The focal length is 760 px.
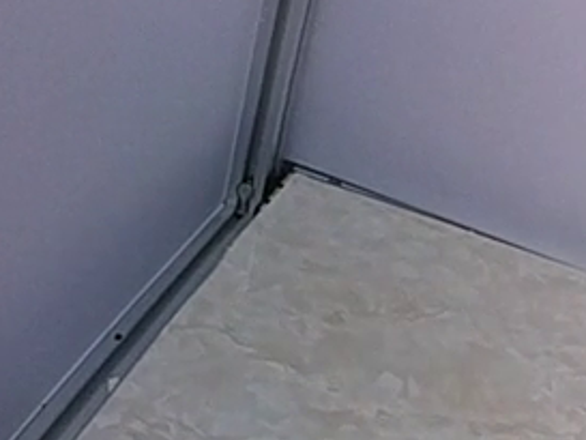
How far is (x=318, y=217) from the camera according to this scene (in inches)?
19.30

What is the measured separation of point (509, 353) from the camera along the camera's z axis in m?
0.410

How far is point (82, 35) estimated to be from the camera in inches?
11.31

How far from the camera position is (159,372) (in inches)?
13.63

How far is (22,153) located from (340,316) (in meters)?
0.202

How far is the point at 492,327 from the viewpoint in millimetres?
428

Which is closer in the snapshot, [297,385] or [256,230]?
[297,385]

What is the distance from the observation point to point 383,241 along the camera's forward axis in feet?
1.576

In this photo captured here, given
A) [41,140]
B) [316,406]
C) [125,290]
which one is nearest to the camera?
[41,140]

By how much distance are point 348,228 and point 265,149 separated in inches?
3.60

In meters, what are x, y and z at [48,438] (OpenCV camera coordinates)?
(-0.112, 0.098, 0.323)

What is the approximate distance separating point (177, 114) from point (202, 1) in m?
0.063

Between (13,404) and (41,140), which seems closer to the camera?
(41,140)

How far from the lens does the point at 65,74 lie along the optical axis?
28.5 cm

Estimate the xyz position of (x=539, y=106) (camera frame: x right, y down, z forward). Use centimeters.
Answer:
(17.0, -8.0, 50.2)

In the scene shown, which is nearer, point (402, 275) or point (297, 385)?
point (297, 385)

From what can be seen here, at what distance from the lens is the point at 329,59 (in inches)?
20.85

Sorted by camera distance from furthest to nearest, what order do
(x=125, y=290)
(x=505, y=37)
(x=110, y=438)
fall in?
(x=505, y=37), (x=125, y=290), (x=110, y=438)

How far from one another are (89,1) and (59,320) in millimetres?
147

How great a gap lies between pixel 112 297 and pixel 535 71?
1.024 ft

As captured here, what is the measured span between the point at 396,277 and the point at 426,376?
0.083m

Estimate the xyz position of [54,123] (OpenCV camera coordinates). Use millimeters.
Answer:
(-94, -39, 289)

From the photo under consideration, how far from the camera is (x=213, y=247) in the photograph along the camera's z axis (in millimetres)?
484
